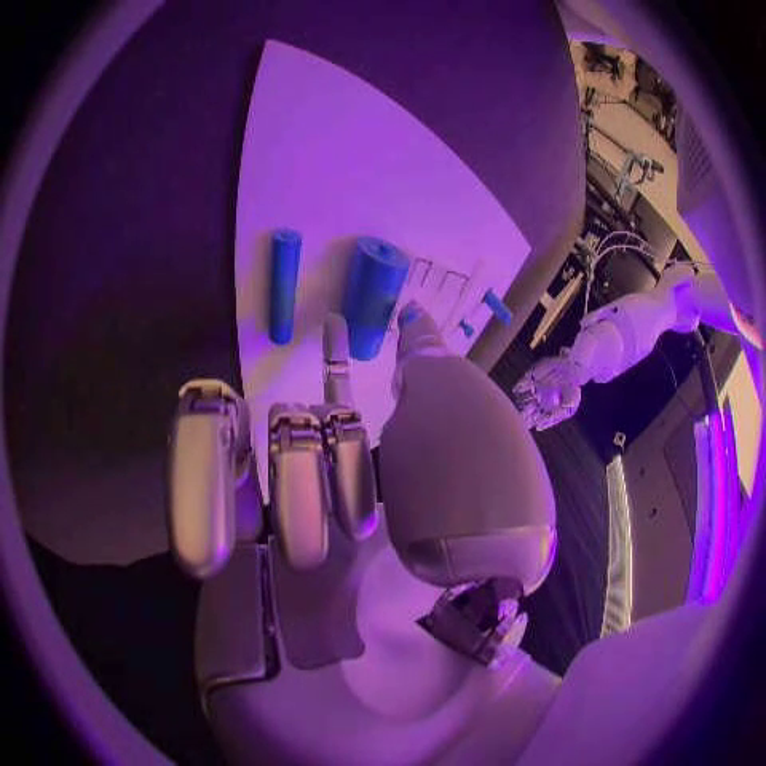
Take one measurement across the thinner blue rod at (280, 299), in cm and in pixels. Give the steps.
Actual size ≈ 4.9 cm
Endpoints: (277, 343), (287, 230)
Size in pixels = √((287 − 277)² + (343 − 230)²) = 113 px
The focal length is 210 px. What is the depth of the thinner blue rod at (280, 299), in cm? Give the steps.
Distance from the camera = focal length × actual size / size in pixels = 210 × 4.9 / 113 = 9.1 cm
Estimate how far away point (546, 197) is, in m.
0.204
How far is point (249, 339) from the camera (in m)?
0.116
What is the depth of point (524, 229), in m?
0.222
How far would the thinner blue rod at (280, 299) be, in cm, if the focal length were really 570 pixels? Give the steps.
Distance from the camera = focal length × actual size / size in pixels = 570 × 4.9 / 113 = 24.7 cm
